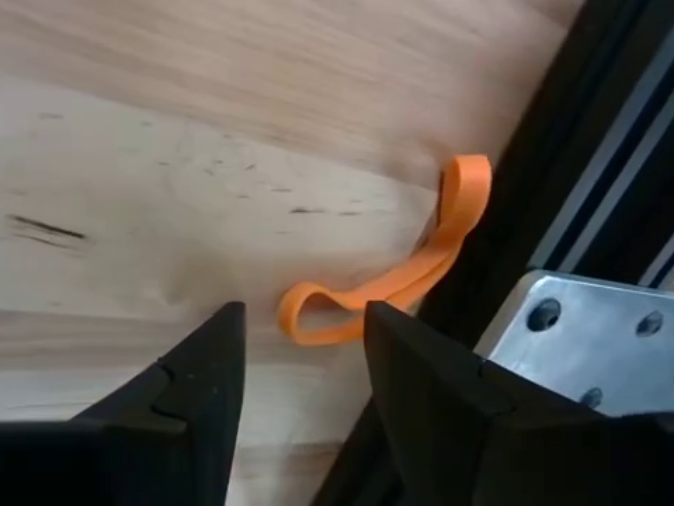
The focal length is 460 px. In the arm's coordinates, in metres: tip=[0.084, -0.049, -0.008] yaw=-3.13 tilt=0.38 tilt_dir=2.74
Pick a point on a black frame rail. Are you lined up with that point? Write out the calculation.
Black frame rail: pixel (611, 155)
Spot straight below the gripper: (305, 316)
Gap right in the image ≈ 0.063 m
Gap up in the image ≈ 0.039 m
Image right, in the arm's axes = (cos(yaw), sin(yaw)) = (cos(-3.13), sin(-3.13)) = (-1.000, -0.012)
Image up, in the arm's axes = (-sin(yaw), cos(yaw)) = (0.012, -1.000)
Move = gap right × image right + gap up × image up = 0.063 × (-1.000, -0.012) + 0.039 × (0.012, -1.000) = (-0.063, -0.040) m
Goal = tip + move = (0.084, -0.049) + (-0.063, -0.040) = (0.021, -0.089) m
Distance to move = √((-0.063)² + (-0.040)²) = 0.075 m
Lined up (within 0.02 m)? 0.075 ≥ 0.02, so no
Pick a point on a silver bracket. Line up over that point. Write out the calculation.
Silver bracket: pixel (611, 338)
Spot straight below the gripper: (305, 316)
Gap right in the image ≈ 0.087 m
Gap up in the image ≈ -0.015 m
Image right, in the arm's axes = (cos(yaw), sin(yaw)) = (cos(-3.13), sin(-3.13)) = (-1.000, -0.012)
Image up, in the arm's axes = (-sin(yaw), cos(yaw)) = (0.012, -1.000)
Move = gap right × image right + gap up × image up = 0.087 × (-1.000, -0.012) + (-0.015) × (0.012, -1.000) = (-0.087, 0.014) m
Goal = tip + move = (0.084, -0.049) + (-0.087, 0.014) = (-0.003, -0.035) m
Distance to move = √((-0.087)² + 0.014²) = 0.088 m
Lined up to begin with (within 0.02 m)? 0.088 ≥ 0.02, so no
